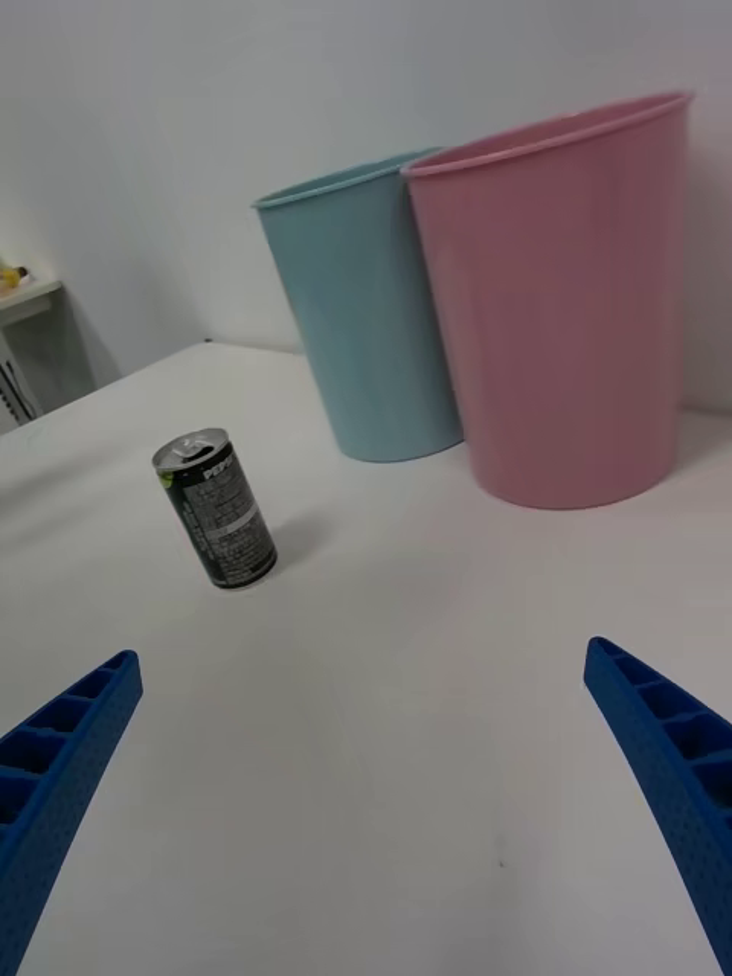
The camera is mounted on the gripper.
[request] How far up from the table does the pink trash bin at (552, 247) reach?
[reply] Its top is 22.2 cm up.
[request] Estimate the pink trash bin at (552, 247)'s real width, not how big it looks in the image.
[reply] It's about 14.3 cm across.
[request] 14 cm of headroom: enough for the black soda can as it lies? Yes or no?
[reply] yes
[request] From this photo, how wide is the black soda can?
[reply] 4.8 cm or so.
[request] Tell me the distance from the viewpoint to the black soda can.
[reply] 37.4 cm.
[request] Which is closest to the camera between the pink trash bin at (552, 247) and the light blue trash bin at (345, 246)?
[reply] The closer one is the pink trash bin.
